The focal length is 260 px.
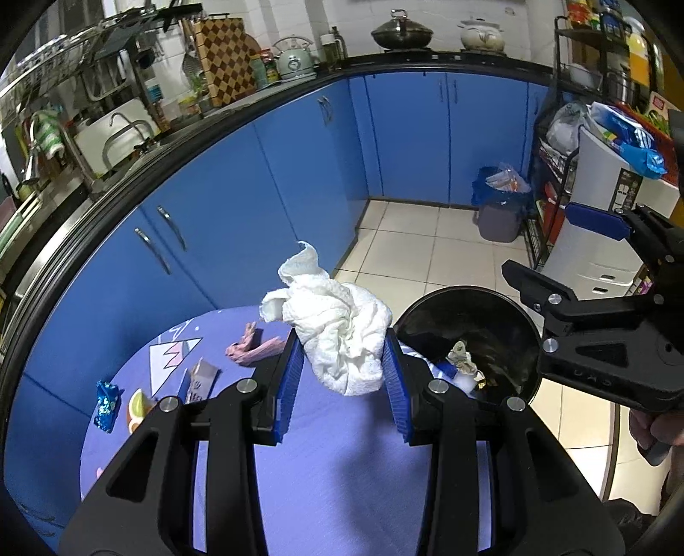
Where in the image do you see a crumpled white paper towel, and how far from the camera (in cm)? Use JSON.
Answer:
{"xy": [338, 329], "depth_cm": 11.0}

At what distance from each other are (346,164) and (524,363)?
1027 mm

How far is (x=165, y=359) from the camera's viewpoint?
29.6 cm

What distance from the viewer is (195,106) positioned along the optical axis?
0.776 meters

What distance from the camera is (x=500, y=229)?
1.039 metres

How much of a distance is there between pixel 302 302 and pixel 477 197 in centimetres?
119.2

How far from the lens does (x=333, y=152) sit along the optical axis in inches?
37.19

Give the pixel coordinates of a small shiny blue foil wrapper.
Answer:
(106,404)

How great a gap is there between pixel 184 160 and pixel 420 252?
1005 millimetres

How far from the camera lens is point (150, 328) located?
0.399 meters

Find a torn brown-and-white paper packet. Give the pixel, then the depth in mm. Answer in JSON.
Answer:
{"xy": [201, 379], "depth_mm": 246}

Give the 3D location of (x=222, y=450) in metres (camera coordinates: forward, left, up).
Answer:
(0.049, 0.028, -0.042)

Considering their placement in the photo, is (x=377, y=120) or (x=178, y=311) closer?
(x=178, y=311)

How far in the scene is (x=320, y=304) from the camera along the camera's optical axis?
113 mm

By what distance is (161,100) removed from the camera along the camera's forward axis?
0.655 metres

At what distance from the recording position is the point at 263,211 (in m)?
0.677

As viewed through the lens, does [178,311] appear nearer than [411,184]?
Yes

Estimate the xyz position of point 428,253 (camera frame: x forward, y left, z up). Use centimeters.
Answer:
(114.3, -39.3, 10.0)

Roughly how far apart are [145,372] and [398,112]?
4.196ft

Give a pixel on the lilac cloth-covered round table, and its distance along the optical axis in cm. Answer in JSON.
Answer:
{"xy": [342, 449], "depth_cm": 19.6}

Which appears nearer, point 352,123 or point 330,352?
point 330,352
